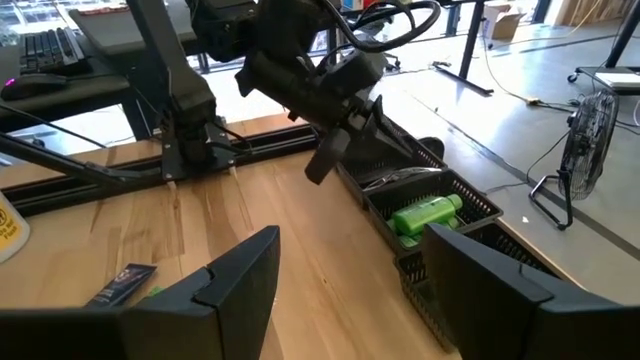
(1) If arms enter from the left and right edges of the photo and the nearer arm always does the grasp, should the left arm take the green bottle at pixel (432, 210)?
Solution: no
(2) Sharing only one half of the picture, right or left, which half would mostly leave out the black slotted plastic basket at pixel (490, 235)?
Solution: left
